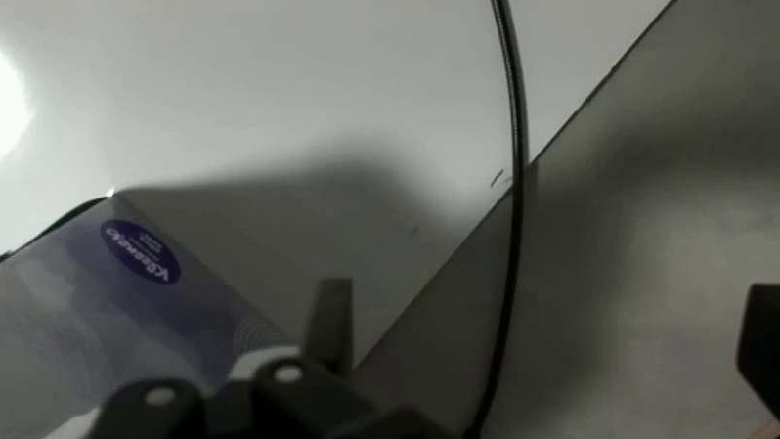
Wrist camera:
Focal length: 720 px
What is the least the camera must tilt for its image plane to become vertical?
72°.
